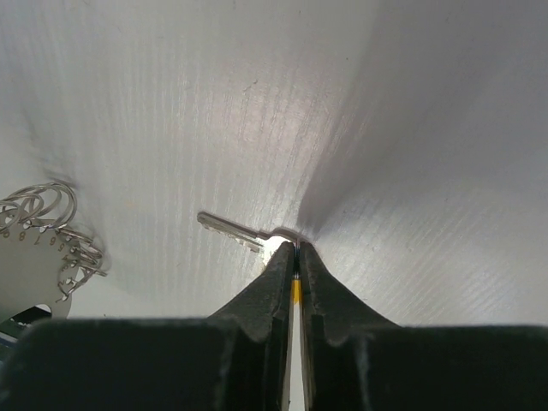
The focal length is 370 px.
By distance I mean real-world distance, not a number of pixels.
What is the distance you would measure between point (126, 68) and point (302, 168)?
0.071 metres

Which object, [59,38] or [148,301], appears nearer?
[59,38]

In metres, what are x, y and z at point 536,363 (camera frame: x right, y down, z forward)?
(0.023, 0.014, 0.030)

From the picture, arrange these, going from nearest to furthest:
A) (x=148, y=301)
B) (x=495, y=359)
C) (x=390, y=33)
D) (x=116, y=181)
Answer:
(x=495, y=359) → (x=390, y=33) → (x=116, y=181) → (x=148, y=301)

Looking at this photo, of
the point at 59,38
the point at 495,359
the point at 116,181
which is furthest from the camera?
the point at 116,181

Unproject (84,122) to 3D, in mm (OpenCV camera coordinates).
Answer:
(-77, -34, 155)

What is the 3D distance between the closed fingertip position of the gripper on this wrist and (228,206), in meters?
0.034

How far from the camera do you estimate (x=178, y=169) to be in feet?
0.508

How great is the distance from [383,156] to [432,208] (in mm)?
27

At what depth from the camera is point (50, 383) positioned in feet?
0.104

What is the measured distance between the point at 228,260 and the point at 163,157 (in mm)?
60

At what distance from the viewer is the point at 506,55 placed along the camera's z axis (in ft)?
0.296

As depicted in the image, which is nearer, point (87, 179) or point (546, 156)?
point (546, 156)

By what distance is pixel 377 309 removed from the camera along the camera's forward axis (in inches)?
6.71

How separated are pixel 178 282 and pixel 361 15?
0.546 feet

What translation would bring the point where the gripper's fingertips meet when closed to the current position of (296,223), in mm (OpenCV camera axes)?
(1, -10, 3)

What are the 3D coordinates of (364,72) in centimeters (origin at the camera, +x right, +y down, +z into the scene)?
(2.6, -3.9, 10.5)

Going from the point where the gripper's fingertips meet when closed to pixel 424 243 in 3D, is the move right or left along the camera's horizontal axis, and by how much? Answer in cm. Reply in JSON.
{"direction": "right", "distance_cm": 4.9}

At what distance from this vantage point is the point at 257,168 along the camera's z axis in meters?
0.141

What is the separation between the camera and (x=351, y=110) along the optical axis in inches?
4.48

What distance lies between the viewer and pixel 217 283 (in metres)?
0.200

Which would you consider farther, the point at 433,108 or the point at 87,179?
the point at 87,179

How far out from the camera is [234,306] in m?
0.085

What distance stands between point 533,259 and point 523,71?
7.1cm

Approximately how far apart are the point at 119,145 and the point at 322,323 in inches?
4.83

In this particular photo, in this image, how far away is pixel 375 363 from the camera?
31mm

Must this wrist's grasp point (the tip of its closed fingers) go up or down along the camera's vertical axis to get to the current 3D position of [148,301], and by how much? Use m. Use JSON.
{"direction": "down", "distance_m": 0.044}
